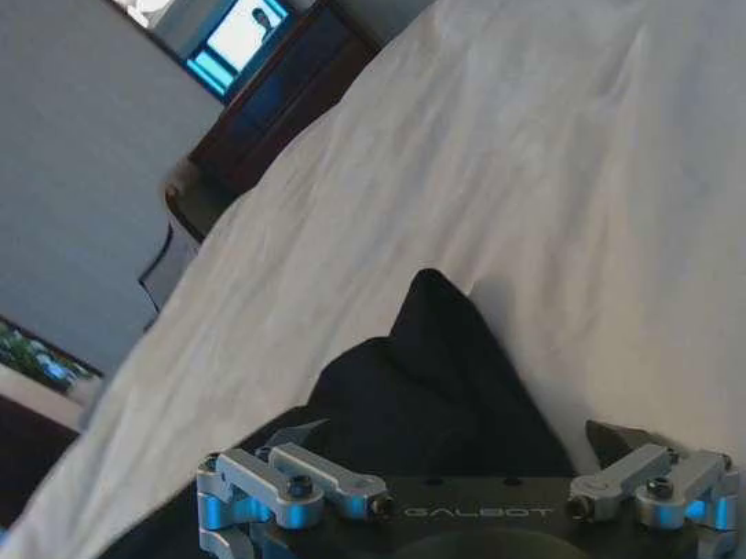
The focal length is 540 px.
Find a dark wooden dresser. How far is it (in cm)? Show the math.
Pixel: (317, 61)
Endpoints: (206, 180), (353, 22)
Size in the image = sqrt((353 - 206)^2 + (180 - 22)^2) = 216 px
Actual size: about 116.5 cm
Distance = focal length * actual size / size in the image = 540 * 116.5 / 216 = 291.2 cm
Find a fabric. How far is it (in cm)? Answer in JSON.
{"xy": [631, 159], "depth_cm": 25.0}
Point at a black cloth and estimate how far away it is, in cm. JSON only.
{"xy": [427, 399], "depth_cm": 23.9}
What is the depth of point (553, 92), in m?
0.374
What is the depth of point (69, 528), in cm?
65.2
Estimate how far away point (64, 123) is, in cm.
322.2
